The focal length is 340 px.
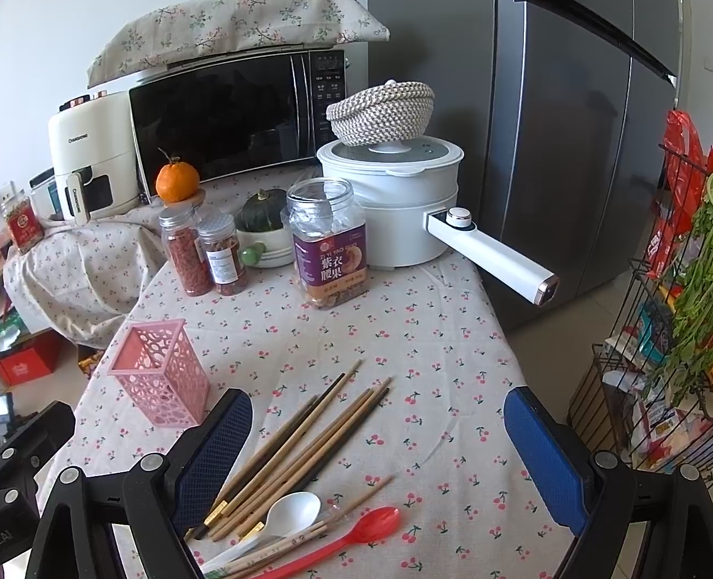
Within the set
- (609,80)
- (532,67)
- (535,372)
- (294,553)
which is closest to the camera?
(294,553)

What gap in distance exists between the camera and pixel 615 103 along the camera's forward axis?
0.502 m

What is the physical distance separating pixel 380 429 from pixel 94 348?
77.9cm

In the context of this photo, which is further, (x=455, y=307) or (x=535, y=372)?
(x=535, y=372)

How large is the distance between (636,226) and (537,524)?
109.0 centimetres

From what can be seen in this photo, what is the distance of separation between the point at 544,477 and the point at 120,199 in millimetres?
844

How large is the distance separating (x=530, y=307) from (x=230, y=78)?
34.52 inches

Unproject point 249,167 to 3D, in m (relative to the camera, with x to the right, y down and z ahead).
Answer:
(-0.228, -0.257, 0.653)

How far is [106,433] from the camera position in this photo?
30.3 centimetres

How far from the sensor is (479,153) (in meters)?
0.566

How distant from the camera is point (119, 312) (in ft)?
2.194

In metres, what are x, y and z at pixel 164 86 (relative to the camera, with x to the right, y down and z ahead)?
(-0.371, -0.385, 0.477)

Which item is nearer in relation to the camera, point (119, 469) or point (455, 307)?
point (119, 469)

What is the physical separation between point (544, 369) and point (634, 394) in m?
0.384

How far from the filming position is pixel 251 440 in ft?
1.030

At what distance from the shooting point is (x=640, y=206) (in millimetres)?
772

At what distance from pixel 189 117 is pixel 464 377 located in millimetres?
654

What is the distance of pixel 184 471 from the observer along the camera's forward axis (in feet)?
0.222

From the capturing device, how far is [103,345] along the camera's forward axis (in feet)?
2.179

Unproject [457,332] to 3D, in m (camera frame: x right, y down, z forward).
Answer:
(0.132, 0.056, 0.425)

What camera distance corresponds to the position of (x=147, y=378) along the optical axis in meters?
0.271

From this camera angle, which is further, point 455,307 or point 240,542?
point 455,307

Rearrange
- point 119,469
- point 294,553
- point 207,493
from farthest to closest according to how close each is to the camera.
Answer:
point 119,469 > point 294,553 > point 207,493
